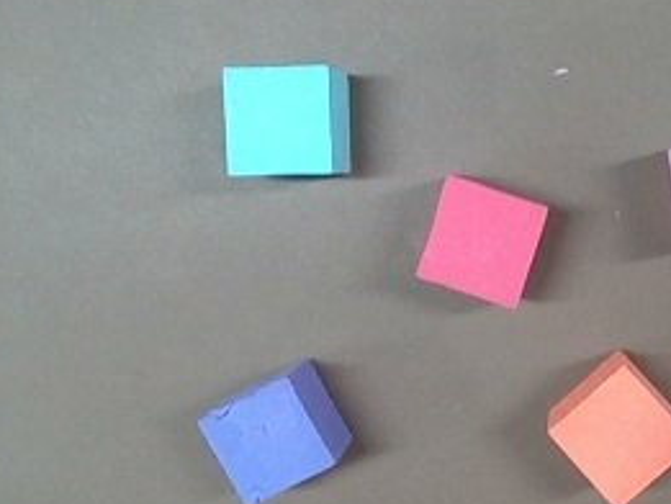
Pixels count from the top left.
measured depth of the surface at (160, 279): 65.5 centimeters.
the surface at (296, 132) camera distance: 56.6 centimeters.
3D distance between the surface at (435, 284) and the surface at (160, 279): 17.3 centimeters.
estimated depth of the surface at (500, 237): 55.1 centimeters.
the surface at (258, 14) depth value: 62.8 centimeters.
